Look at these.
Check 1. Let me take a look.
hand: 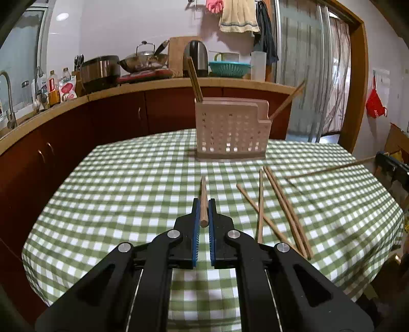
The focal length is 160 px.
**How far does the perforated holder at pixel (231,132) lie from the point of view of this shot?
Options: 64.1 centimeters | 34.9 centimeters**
34.9 centimeters

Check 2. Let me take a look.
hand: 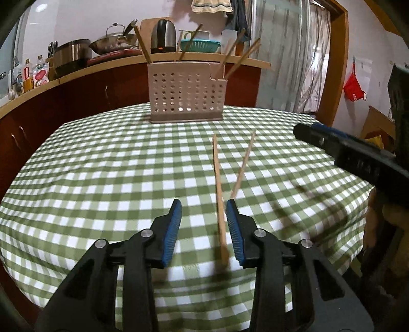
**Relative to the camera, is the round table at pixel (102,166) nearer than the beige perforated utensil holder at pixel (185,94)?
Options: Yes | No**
Yes

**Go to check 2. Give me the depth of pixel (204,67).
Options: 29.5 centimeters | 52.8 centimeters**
29.5 centimeters

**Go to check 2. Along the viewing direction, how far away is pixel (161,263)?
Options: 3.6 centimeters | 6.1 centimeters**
6.1 centimeters

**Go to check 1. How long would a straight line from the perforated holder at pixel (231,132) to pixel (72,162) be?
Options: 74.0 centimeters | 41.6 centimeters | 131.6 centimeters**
74.0 centimeters

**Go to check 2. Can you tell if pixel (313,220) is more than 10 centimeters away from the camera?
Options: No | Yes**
Yes

